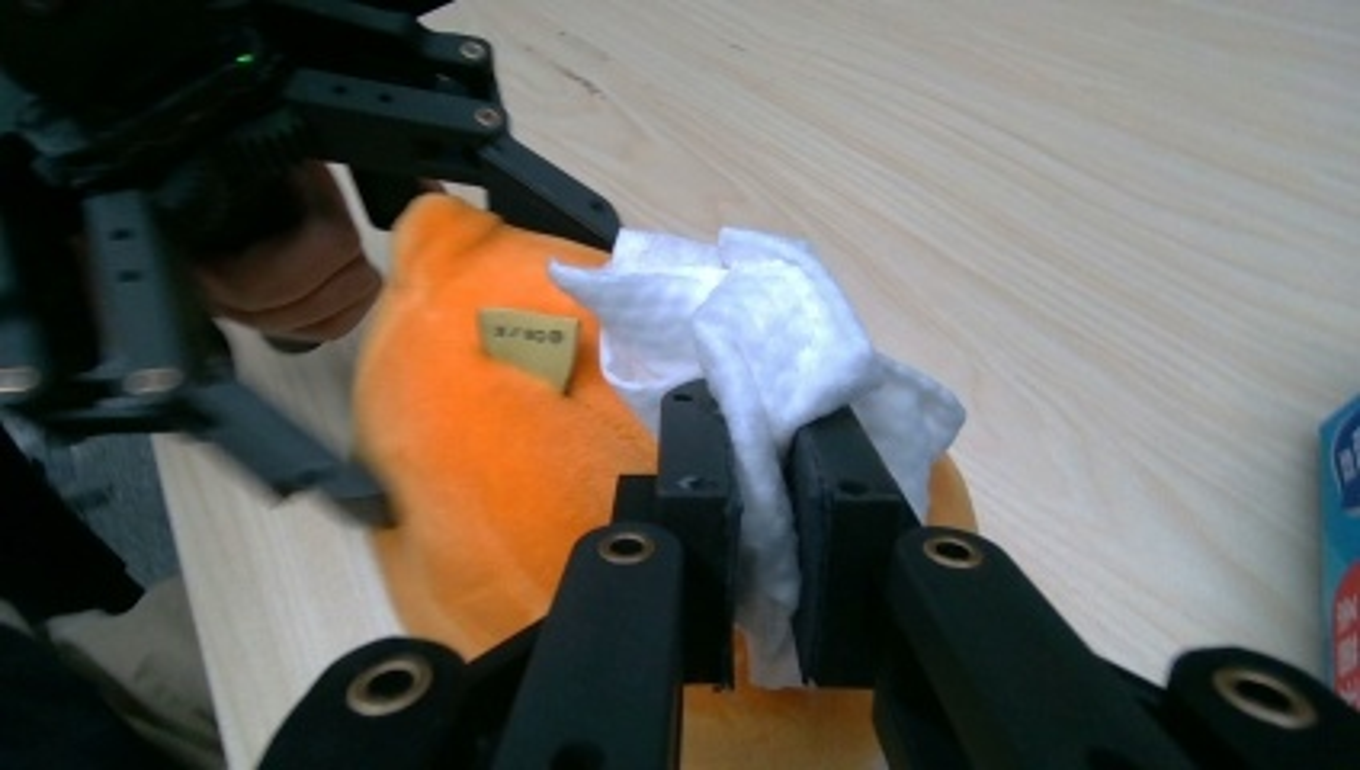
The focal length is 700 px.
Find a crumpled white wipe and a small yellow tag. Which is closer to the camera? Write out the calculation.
Crumpled white wipe: at (771, 341), depth ≈ 9.5 cm
Small yellow tag: at (530, 341), depth ≈ 11.7 cm
Comparison: 9.5 < 11.7
Answer: crumpled white wipe
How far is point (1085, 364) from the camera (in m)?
0.23
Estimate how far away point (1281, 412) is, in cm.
20.7
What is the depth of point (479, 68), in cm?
17.3
